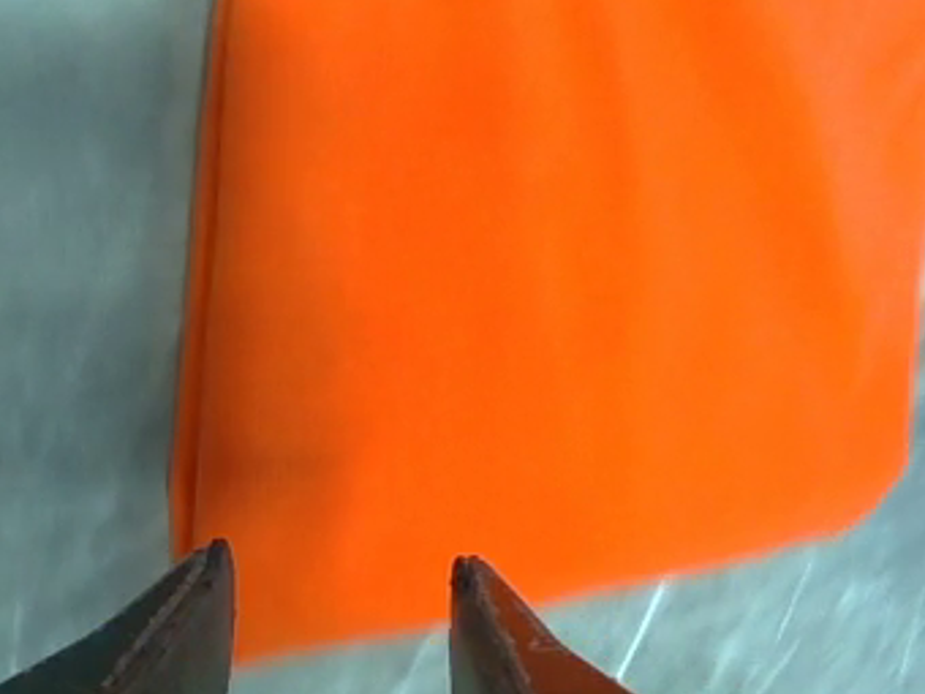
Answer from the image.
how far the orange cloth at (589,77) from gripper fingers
12.2 cm

